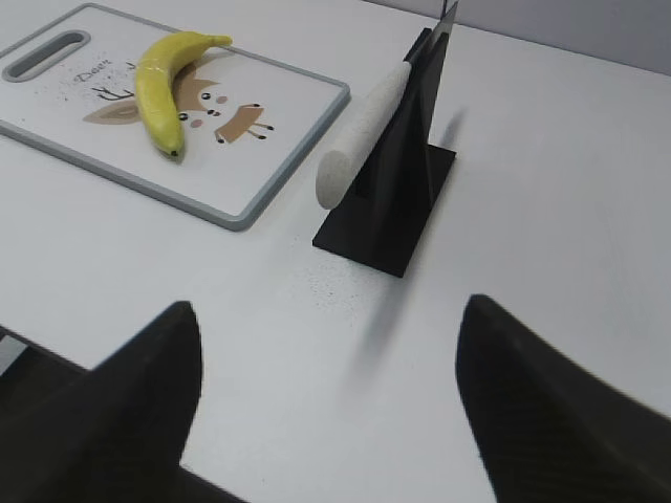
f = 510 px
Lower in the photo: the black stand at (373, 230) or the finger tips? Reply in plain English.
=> In the photo, the finger tips appear lower than the black stand at (373, 230).
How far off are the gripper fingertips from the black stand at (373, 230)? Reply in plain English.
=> Distance from the fingertips to the black stand at (373, 230): 0.274 m.
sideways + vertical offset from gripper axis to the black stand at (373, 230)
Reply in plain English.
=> You'd move 0.036 m right and 0.087 m down.
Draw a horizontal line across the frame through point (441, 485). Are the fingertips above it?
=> Yes.
